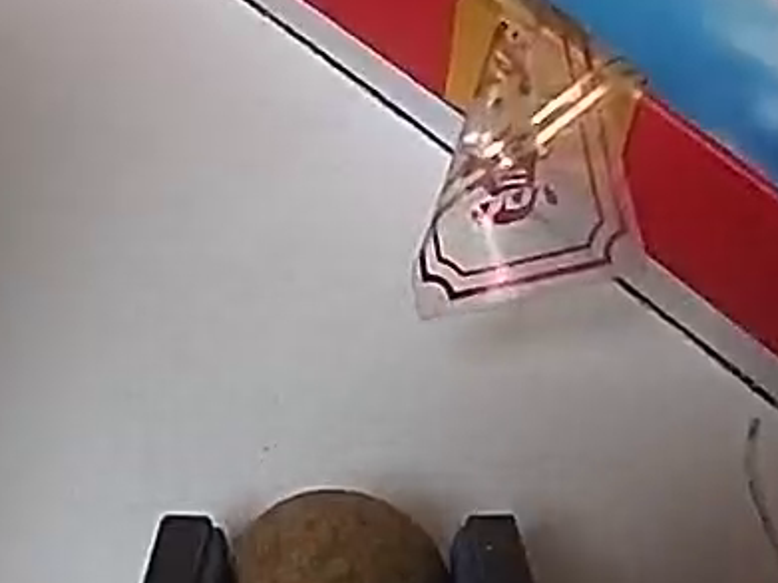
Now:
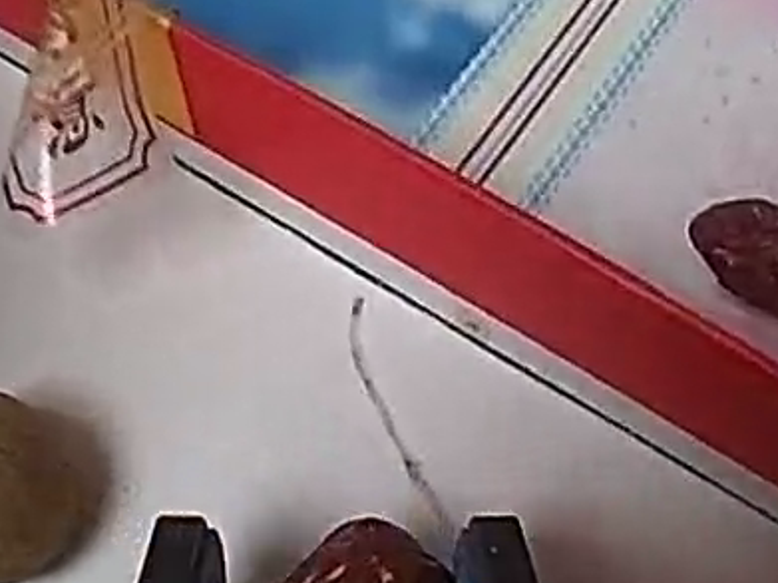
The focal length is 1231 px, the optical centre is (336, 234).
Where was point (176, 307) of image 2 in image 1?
[552, 400]
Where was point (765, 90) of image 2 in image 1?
out of view
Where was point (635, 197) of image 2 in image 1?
out of view
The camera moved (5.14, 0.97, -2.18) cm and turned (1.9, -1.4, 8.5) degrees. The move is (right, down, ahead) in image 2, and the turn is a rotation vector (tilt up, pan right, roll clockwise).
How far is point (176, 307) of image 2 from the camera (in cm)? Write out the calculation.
Same point in image 1: (552, 400)
Lens distortion: small
With the camera's turn undone = (552, 400) rotated by (-1.9, 1.4, -8.5) degrees = (610, 406)
Parallax in x = 610 - 176 = 434 px
Pixels from centre = 610 - 336 = 274 px
Depth = (focal length * move right - pixels from centre * move ahead) / parallax = (1231 * 5.14 - 274 * (-2.18)) / 434 = (6327.34 - (-597.32)) / 434 = 6924.66 / 434 = 16.0 cm
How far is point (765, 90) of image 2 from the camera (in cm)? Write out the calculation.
Same point in image 1: out of view, so can't triangulate
Depth ≈ 16.8 cm
